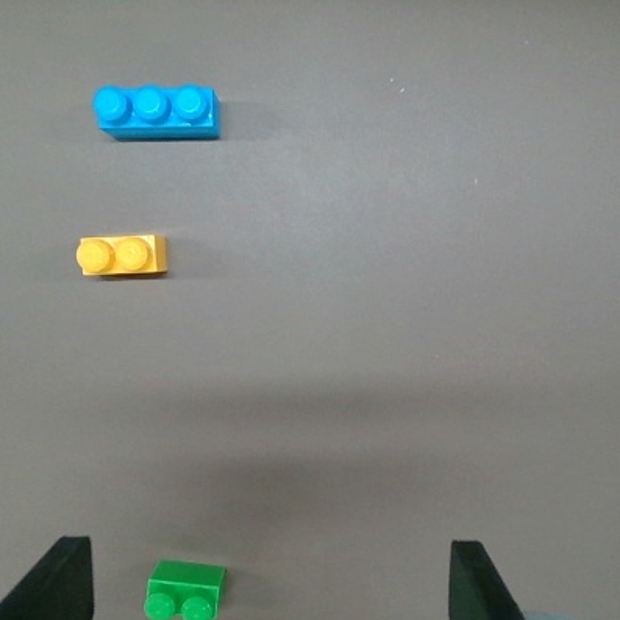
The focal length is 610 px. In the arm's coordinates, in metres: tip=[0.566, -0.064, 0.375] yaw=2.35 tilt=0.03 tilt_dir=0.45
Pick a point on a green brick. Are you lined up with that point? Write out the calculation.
Green brick: at (185, 589)
Where the gripper would land: (305, 342)
Gap right in the image ≈ -0.109 m
Gap up in the image ≈ -0.207 m
Image right, in the arm's axes = (cos(yaw), sin(yaw)) = (cos(2.35), sin(2.35)) = (-0.703, 0.711)
Image up, in the arm's axes = (-sin(yaw), cos(yaw)) = (-0.711, -0.703)
Move = gap right · image right + gap up · image up = -0.109 · (-0.703, 0.711) + (-0.207) · (-0.711, -0.703) = (0.224, 0.068) m
New position = tip + move = (0.566, -0.064) + (0.224, 0.068) = (0.790, 0.004) m
Length of the move = √(0.224² + 0.068²) = 0.234 m
Lined up (within 0.02 m)? 0.234 ≥ 0.02, so no
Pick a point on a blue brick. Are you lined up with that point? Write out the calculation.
Blue brick: at (149, 113)
Where the gripper would land: (305, 342)
Gap right in the image ≈ -0.119 m
Gap up in the image ≈ 0.194 m
Image right, in the arm's axes = (cos(yaw), sin(yaw)) = (cos(2.35), sin(2.35)) = (-0.703, 0.711)
Image up, in the arm's axes = (-sin(yaw), cos(yaw)) = (-0.711, -0.703)
Move = gap right · image right + gap up · image up = -0.119 · (-0.703, 0.711) + 0.194 · (-0.711, -0.703) = (-0.054, -0.221) m
New position = tip + move = (0.566, -0.064) + (-0.054, -0.221) = (0.512, -0.285) m
Length of the move = √((-0.054)² + (-0.221)²) = 0.228 m
Lined up (within 0.02 m)? 0.228 ≥ 0.02, so no
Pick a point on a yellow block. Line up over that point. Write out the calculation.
Yellow block: at (136, 253)
Where the gripper would land: (305, 342)
Gap right in the image ≈ -0.135 m
Gap up in the image ≈ 0.083 m
Image right, in the arm's axes = (cos(yaw), sin(yaw)) = (cos(2.35), sin(2.35)) = (-0.703, 0.711)
Image up, in the arm's axes = (-sin(yaw), cos(yaw)) = (-0.711, -0.703)
Move = gap right · image right + gap up · image up = -0.135 · (-0.703, 0.711) + 0.083 · (-0.711, -0.703) = (0.036, -0.154) m
New position = tip + move = (0.566, -0.064) + (0.036, -0.154) = (0.602, -0.218) m
Length of the move = √(0.036² + (-0.154)²) = 0.158 m
Already lined up (within 0.02 m)? 0.158 ≥ 0.02, so no
